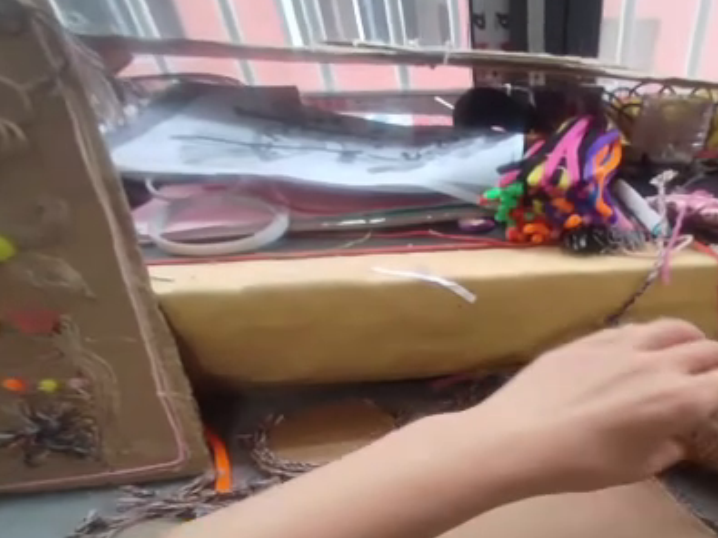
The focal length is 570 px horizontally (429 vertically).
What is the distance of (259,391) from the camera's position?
16.71 inches

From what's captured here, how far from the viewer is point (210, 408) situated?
1.402ft

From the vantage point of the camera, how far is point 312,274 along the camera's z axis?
357mm

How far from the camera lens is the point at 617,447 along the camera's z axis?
171mm

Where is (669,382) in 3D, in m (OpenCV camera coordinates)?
(0.110, 0.049, 0.186)

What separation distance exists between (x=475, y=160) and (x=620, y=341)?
0.818 ft

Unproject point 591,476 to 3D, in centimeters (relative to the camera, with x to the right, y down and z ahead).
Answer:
(7.5, 8.9, 16.8)

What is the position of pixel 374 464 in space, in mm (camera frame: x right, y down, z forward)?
(2, 76, 165)

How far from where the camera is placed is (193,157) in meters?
0.472

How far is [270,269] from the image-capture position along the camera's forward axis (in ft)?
1.213

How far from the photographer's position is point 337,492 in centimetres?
15.5

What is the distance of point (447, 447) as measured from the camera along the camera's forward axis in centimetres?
16.7

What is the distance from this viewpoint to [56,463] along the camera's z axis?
0.342m
